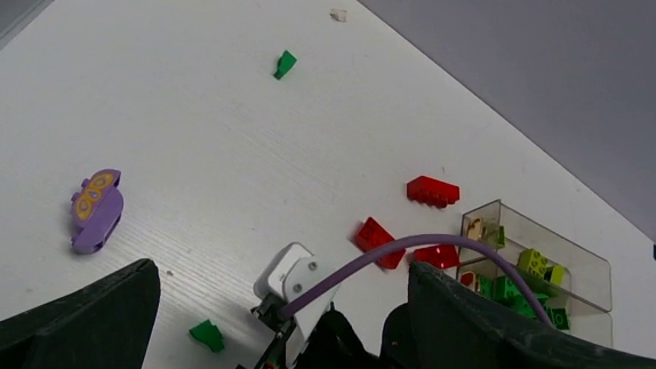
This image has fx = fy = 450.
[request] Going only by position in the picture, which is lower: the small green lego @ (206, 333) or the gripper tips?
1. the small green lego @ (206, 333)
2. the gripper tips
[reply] 1
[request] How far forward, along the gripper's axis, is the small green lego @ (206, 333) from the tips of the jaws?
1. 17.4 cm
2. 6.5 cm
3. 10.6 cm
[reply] 3
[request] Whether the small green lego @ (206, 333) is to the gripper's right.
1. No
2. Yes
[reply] 1
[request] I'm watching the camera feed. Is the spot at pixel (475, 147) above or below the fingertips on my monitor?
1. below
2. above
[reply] 2
